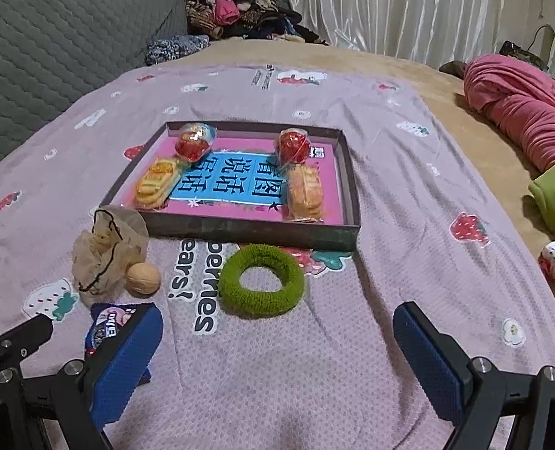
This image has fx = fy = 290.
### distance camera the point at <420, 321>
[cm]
9.2 cm.

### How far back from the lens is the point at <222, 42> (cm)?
138.4 cm.

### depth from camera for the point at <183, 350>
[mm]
209 mm.

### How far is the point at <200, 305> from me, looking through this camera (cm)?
24.6 cm.

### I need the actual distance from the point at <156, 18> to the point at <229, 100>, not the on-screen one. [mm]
1004 mm.

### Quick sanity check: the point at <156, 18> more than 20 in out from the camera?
Yep.

